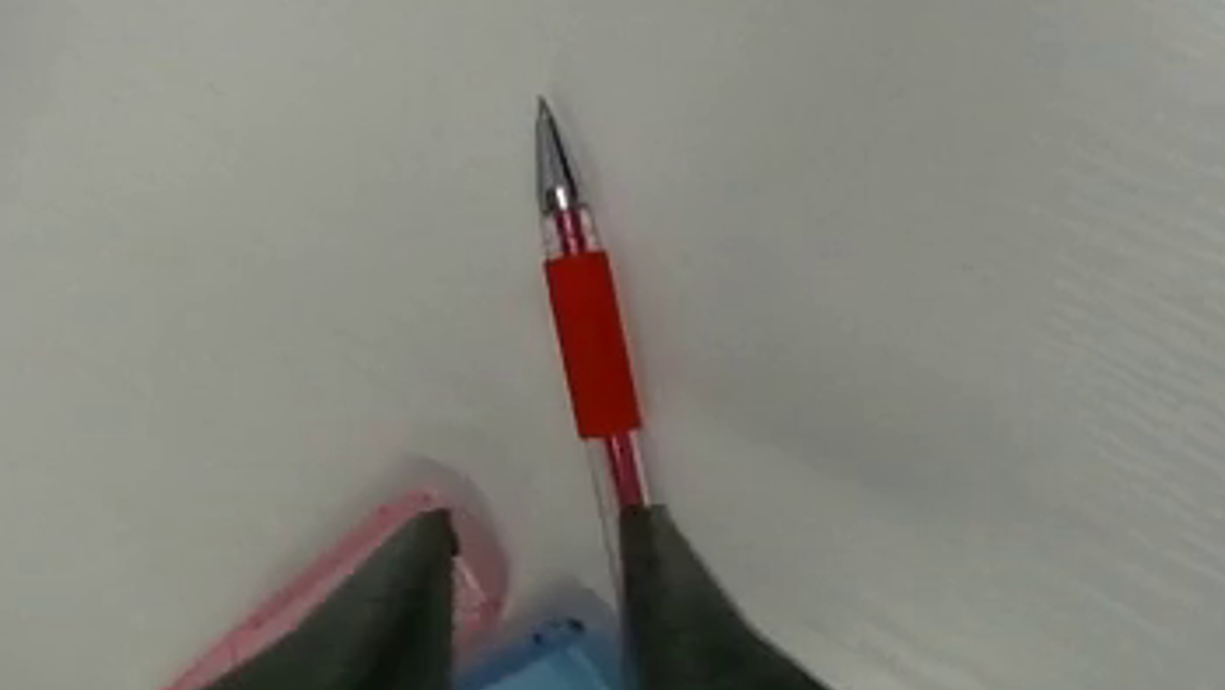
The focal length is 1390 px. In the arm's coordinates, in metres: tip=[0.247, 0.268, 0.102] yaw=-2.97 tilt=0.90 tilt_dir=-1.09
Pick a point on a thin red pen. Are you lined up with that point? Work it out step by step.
Thin red pen: pixel (582, 281)
Spot straight below the gripper: (725, 466)
Offset right in the picture ≈ -0.020 m
Offset up in the picture ≈ 0.030 m
Picture right, in the arm's axes = (cos(yaw), sin(yaw)) = (cos(-2.97), sin(-2.97)) = (-0.985, -0.171)
Picture up, in the arm's axes = (-sin(yaw), cos(yaw)) = (0.171, -0.985)
Move = offset right × picture right + offset up × picture up = -0.020 × (-0.985, -0.171) + 0.030 × (0.171, -0.985) = (0.025, -0.026) m
New position = tip + move = (0.247, 0.268) + (0.025, -0.026) = (0.272, 0.242) m
Length of the move = √(0.025² + (-0.026)²) = 0.036 m
Lined up (within 0.02 m)? 0.036 ≥ 0.02, so no
